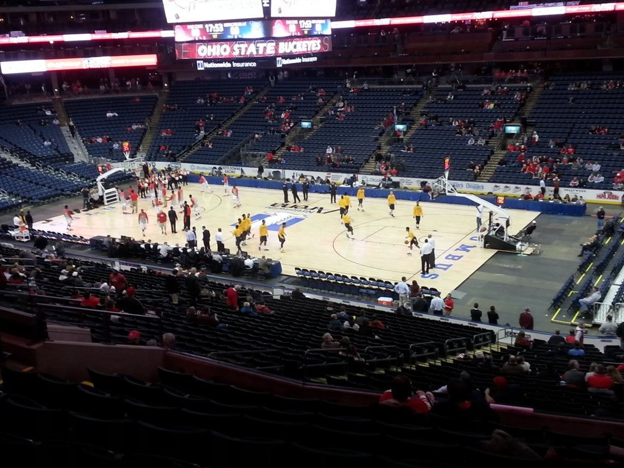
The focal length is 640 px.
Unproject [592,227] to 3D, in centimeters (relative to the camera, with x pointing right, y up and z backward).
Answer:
(1272, 29, -2834)

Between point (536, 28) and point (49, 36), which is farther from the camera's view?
point (49, 36)

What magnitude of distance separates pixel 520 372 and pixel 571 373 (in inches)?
30.9

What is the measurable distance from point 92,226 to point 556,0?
3307 centimetres

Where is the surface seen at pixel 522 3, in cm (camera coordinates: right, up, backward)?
(1454, 1595, -4310)

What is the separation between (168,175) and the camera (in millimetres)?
41772

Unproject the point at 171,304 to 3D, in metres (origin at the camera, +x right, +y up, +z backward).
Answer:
(-3.58, -1.79, -16.41)

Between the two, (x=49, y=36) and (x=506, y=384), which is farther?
(x=49, y=36)

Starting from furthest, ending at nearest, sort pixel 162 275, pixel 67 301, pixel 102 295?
pixel 162 275 → pixel 102 295 → pixel 67 301

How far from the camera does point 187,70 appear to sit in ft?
189

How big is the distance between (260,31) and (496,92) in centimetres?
2414

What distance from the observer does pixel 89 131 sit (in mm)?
51523

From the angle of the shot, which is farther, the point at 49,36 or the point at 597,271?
the point at 49,36

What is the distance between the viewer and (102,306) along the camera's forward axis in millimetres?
12380

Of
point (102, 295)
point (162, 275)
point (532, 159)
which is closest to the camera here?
point (102, 295)

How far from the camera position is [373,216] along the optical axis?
107ft

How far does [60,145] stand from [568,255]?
3804 centimetres

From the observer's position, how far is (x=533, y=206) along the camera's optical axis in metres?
32.2

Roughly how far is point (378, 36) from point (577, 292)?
34552 millimetres

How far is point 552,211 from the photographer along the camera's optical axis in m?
31.4

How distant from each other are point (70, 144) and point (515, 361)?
45.6 metres

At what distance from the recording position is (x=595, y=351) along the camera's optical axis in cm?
1449

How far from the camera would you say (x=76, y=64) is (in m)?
53.2
